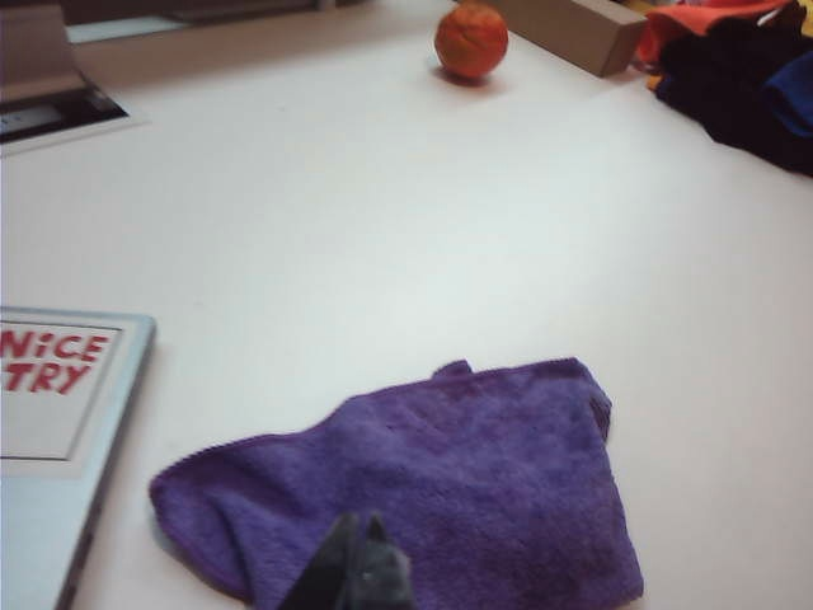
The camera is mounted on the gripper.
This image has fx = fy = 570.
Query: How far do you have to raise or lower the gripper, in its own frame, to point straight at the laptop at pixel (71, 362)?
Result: Down by 8.0 cm.
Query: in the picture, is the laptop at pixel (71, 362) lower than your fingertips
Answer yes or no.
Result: No.
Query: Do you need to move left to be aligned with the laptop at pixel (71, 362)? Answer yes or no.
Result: Yes.
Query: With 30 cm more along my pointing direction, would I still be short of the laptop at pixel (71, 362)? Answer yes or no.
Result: No.
